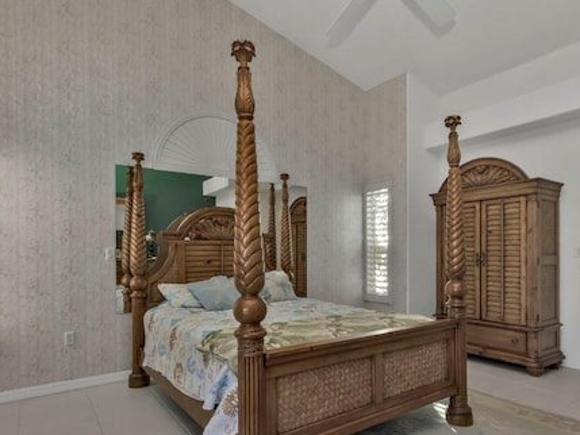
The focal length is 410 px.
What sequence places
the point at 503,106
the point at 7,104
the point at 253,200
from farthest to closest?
the point at 503,106 → the point at 7,104 → the point at 253,200

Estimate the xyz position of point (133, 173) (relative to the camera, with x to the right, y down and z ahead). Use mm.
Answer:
(-1534, -422, 4155)

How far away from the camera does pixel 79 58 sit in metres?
4.05

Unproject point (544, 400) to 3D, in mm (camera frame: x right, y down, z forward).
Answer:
(2119, 1527, 3247)

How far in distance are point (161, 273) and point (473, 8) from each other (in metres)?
4.01

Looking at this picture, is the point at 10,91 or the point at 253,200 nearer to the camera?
the point at 253,200

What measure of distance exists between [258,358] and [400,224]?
12.4ft

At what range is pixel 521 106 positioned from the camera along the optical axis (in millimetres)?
4397

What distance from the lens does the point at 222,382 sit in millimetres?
2222

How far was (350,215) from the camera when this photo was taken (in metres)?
5.80

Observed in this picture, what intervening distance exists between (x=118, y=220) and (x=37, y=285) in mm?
895

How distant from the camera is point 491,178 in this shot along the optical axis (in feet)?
14.7

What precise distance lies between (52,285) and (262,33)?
3.70 metres

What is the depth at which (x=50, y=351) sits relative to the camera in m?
3.75

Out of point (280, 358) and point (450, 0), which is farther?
point (450, 0)

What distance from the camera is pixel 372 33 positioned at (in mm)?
4865

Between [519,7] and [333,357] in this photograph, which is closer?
[333,357]

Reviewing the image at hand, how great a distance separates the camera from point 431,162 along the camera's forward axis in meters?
5.55

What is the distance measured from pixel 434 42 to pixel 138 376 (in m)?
4.66

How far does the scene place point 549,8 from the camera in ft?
12.3

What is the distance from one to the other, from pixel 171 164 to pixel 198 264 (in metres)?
1.08

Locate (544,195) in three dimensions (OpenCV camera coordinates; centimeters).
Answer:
(262, -22, 414)

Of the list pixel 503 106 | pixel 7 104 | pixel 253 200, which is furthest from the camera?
pixel 503 106
